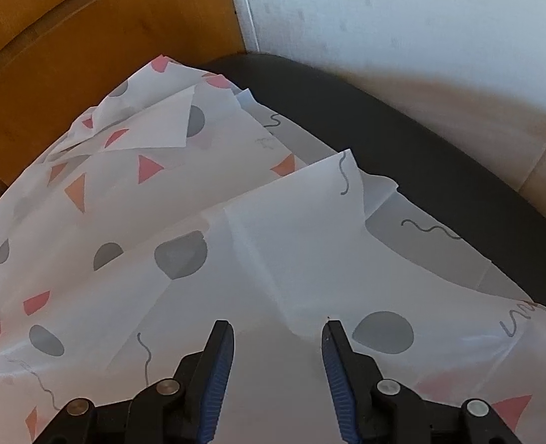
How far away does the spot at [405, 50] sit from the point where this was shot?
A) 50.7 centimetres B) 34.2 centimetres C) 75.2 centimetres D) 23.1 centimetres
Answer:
D) 23.1 centimetres
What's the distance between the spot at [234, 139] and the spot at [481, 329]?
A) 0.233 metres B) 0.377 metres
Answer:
A) 0.233 metres
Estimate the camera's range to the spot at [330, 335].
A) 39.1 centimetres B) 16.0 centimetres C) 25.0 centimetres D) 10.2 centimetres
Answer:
D) 10.2 centimetres
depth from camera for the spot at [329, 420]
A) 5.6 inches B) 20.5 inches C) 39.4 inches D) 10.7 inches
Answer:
A) 5.6 inches
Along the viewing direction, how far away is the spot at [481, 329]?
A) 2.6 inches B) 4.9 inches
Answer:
B) 4.9 inches
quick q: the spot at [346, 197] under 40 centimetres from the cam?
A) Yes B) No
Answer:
A) Yes
